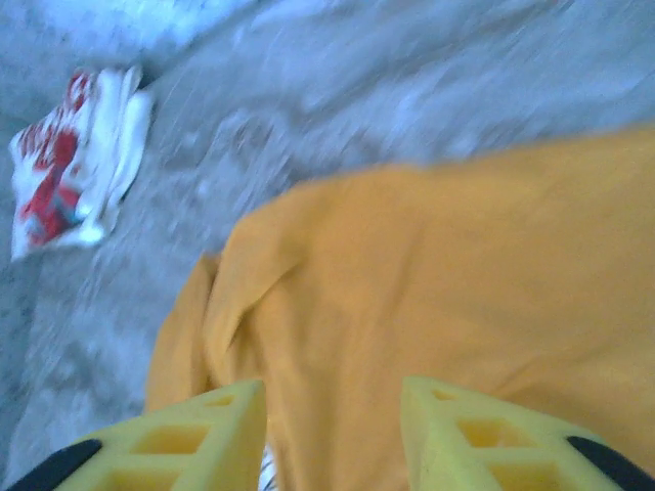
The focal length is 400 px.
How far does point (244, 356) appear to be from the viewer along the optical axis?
0.268 meters

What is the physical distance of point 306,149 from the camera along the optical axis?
1.034 feet

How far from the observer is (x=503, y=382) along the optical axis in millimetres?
202

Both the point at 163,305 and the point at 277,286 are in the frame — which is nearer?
the point at 277,286

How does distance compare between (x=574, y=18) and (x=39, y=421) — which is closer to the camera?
(x=574, y=18)

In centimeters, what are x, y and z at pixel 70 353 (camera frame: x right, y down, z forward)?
(-31.3, 13.0, 47.8)

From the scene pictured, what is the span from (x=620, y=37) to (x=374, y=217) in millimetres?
161

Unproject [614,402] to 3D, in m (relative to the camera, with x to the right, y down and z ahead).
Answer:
(0.127, 0.069, 0.175)

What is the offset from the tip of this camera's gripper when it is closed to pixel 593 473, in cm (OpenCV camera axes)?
(3.5, -0.4, -3.9)

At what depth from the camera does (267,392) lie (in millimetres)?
257

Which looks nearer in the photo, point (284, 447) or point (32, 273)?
point (284, 447)

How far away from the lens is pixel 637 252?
0.595 feet

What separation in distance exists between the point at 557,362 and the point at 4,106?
786mm

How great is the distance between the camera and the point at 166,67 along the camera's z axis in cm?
49.8

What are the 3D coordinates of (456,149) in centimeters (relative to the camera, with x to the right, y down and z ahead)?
(7.8, -5.8, 24.2)

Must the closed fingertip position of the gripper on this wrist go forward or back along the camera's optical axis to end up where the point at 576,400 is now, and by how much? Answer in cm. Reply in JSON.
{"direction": "forward", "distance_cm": 9.0}

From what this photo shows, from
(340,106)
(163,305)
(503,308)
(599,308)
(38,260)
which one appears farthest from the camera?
(38,260)

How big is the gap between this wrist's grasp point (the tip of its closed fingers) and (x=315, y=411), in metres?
0.181

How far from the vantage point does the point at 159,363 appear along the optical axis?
320 mm

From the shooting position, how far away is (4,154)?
626 millimetres

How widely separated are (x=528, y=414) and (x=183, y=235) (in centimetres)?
36.5

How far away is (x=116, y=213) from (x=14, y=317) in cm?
31.4

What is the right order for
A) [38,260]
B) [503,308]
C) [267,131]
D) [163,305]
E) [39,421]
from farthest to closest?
[38,260] → [39,421] → [163,305] → [267,131] → [503,308]

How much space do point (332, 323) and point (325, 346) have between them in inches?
0.61

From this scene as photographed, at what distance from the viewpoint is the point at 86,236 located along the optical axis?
18.41 inches

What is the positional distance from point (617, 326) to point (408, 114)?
171mm

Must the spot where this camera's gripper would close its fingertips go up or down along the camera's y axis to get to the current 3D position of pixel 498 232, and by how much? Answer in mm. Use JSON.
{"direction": "up", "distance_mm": 43}
